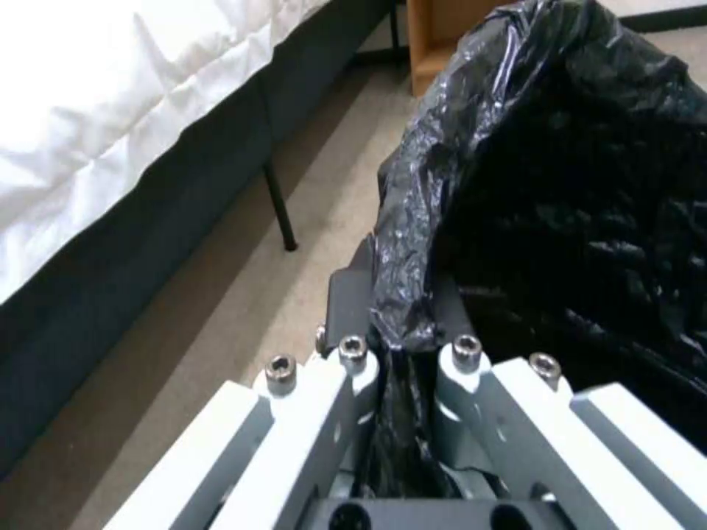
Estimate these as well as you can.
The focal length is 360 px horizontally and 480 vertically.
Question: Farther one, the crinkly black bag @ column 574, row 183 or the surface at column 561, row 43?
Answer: The crinkly black bag @ column 574, row 183.

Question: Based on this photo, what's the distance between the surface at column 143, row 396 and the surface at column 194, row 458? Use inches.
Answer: 27.1 inches.

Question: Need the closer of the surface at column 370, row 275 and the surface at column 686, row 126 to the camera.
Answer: The surface at column 370, row 275.

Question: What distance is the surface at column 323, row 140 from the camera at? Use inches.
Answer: 47.1 inches.

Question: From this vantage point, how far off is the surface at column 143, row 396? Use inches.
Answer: 25.3 inches.

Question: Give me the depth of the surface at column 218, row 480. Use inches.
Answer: 2.7 inches.

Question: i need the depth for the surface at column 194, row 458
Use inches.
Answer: 2.7 inches.

